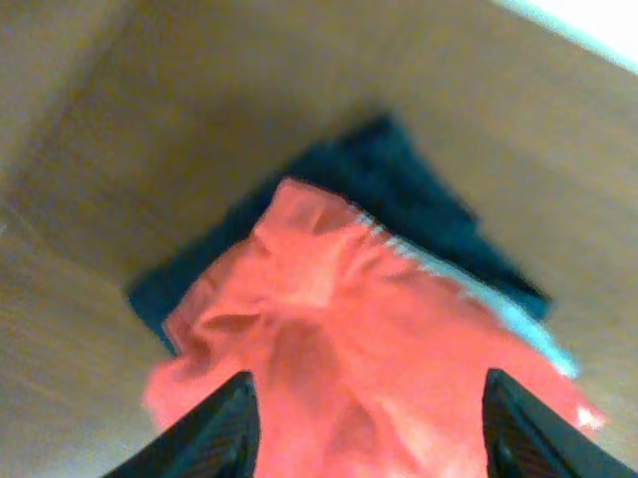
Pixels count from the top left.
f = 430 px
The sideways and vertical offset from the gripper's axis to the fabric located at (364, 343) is 4 mm to the left and 86 mm down.
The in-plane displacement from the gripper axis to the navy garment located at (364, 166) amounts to 7 mm to the left and 35 mm down.
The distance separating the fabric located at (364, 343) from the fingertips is 149 mm.
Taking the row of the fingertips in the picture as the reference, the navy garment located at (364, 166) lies above it.
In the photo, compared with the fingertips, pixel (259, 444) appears lower.
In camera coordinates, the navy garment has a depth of 371 mm.
